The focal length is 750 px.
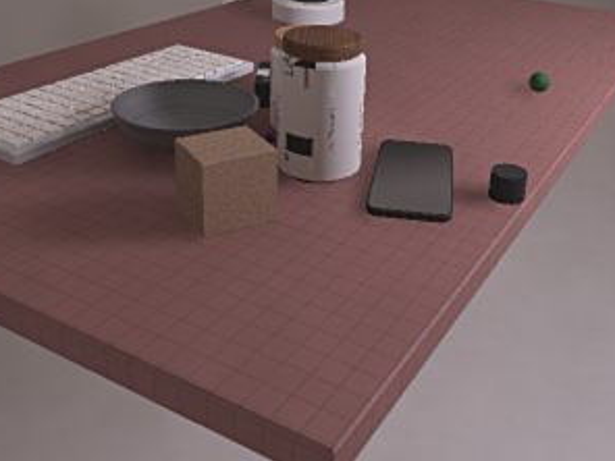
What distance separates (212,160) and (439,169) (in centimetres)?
23.8

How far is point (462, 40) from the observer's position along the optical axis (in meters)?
1.150

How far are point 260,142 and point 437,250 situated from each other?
0.169m

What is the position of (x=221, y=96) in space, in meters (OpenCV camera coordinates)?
(-0.094, -0.148, 0.822)

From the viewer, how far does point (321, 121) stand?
2.190ft

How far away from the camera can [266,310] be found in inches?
21.14

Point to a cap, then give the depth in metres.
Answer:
(507, 183), 0.665 metres

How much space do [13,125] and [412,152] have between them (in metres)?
0.397

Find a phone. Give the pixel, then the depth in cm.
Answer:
(412, 181), 69.4 cm

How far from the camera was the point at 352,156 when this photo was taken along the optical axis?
700mm

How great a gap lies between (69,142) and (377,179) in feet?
1.020

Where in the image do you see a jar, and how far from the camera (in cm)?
[321, 102], 65.9 cm

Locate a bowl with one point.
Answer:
(181, 111)

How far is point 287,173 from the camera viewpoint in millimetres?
708

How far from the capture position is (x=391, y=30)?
3.906 feet

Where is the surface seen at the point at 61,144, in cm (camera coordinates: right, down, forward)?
(-24.1, -8.7, 75.9)

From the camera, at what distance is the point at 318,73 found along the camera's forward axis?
2.116 feet

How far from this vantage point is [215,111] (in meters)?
0.821
